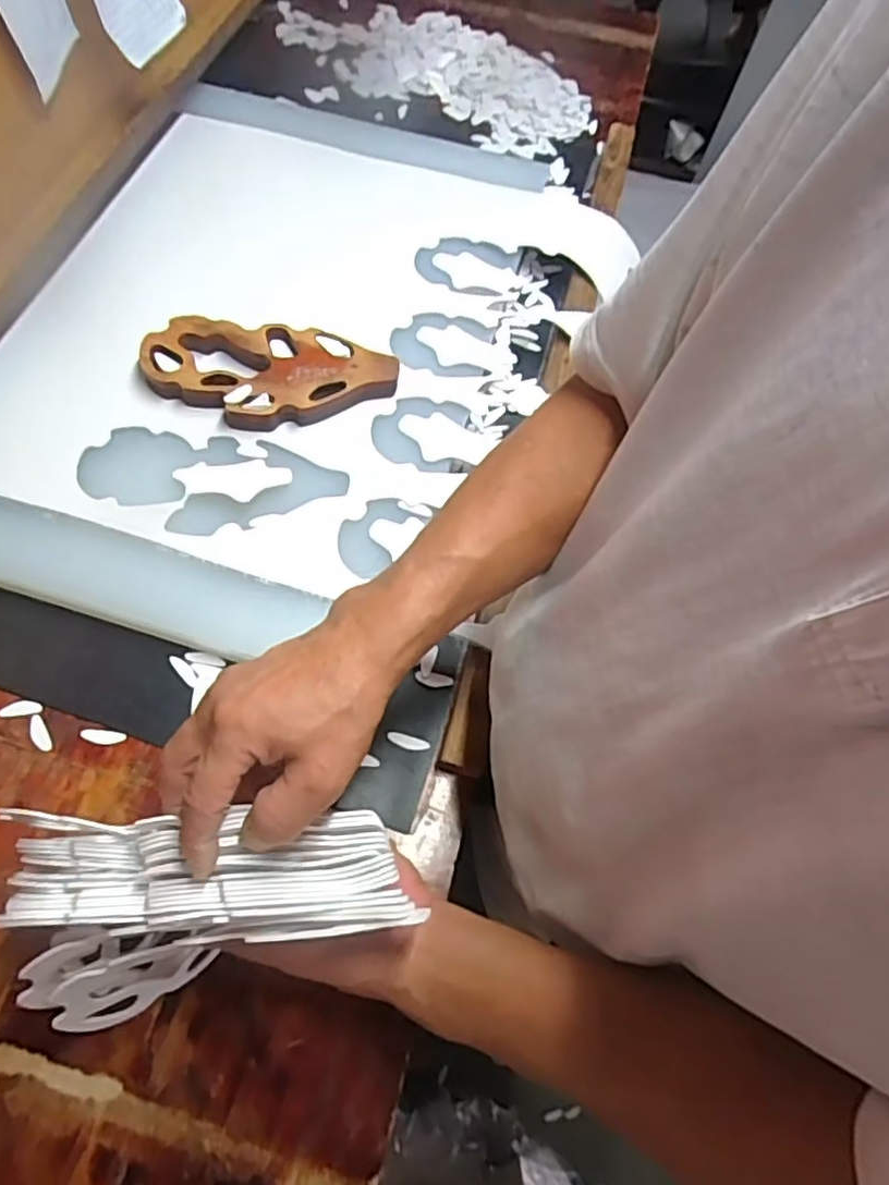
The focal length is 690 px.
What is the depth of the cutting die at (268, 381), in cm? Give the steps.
Edges: (137, 364), (395, 391)
Real size ≈ 23.2 cm
Size in pixels = √((395 − 137)² + (391 − 364)²) = 259 px
Depth = focal length × real size ÷ size in pixels = 690 × 23.2 ÷ 259 = 61.8 cm
